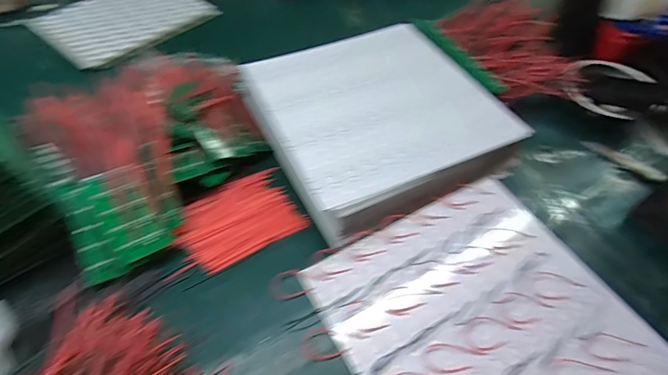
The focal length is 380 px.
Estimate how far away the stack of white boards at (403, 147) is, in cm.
52.3
